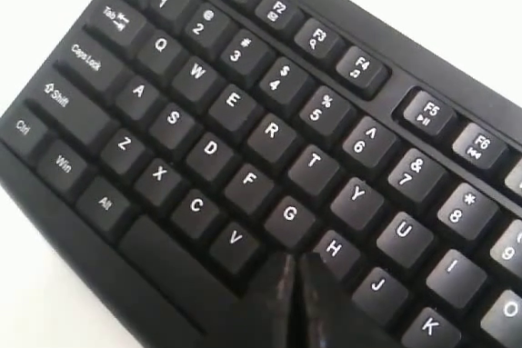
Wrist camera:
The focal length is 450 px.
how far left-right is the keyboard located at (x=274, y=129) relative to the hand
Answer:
0.7cm left
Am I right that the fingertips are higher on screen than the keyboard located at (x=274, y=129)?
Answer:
No
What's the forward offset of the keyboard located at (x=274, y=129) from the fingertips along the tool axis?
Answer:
Around 5.5cm
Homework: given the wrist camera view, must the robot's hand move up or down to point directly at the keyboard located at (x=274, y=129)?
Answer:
Up
